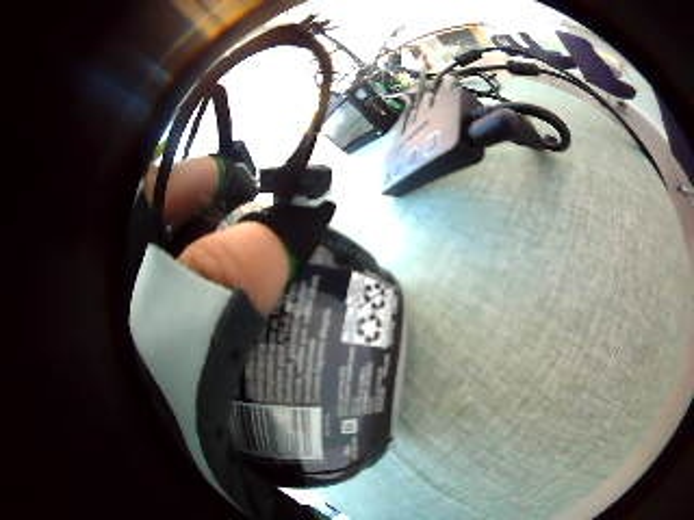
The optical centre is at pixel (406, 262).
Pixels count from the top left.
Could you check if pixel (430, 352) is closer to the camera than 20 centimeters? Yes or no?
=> yes
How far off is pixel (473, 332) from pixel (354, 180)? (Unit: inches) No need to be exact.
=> 8
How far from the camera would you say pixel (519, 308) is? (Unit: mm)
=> 61
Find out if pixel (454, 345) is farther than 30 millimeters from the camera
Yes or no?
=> yes
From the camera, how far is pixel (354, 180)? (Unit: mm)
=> 208
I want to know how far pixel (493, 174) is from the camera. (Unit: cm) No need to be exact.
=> 9
